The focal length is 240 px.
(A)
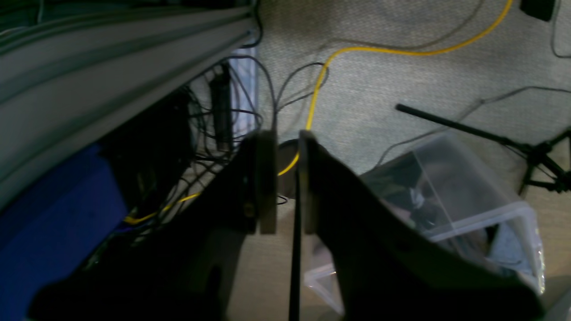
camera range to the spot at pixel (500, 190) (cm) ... 47.1
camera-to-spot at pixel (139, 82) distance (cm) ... 17.8
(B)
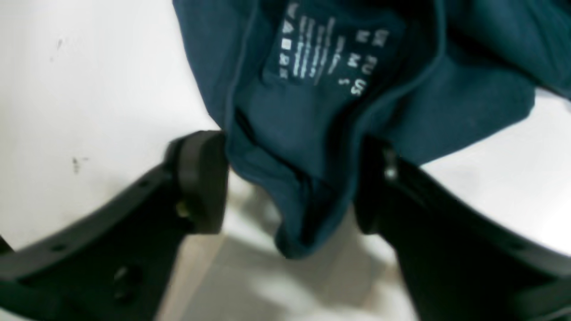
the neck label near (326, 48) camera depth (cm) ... 11.6
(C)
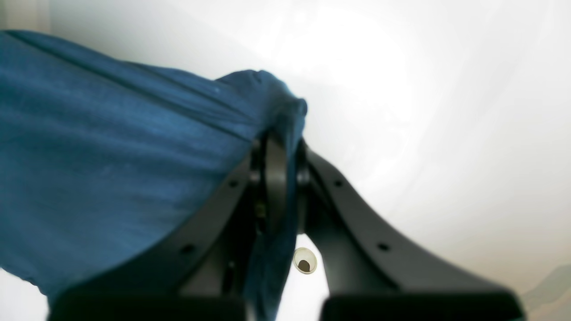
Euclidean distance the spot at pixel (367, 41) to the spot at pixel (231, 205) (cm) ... 43.4
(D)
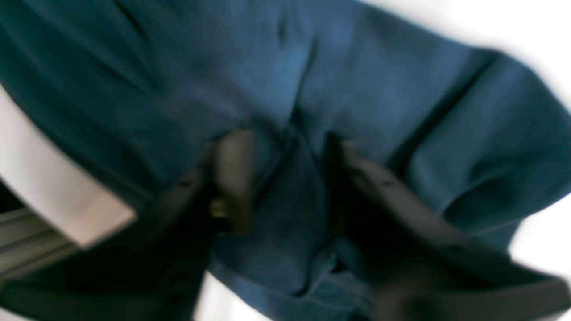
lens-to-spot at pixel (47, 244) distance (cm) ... 22.4
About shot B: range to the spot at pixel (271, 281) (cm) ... 13.5
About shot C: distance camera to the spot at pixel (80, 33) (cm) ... 46.7
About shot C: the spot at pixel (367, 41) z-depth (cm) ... 41.6
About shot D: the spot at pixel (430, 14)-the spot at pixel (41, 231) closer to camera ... spot at pixel (430, 14)
